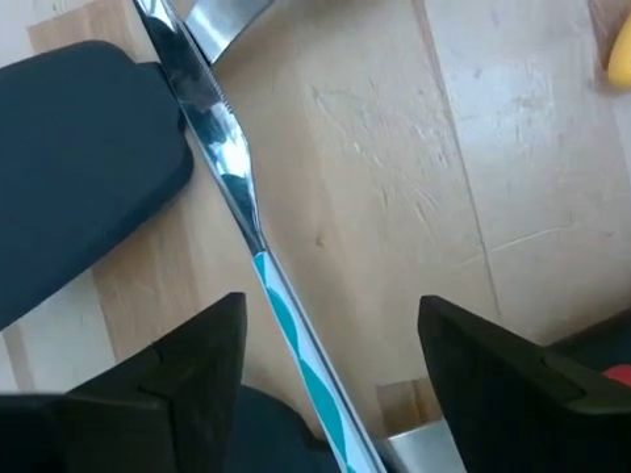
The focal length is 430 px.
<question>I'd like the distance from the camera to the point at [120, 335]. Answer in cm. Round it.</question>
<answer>15 cm, roughly.</answer>
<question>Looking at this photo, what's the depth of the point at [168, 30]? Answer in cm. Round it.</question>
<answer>About 13 cm from the camera.</answer>
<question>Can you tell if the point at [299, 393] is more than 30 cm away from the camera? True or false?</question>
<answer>False.</answer>
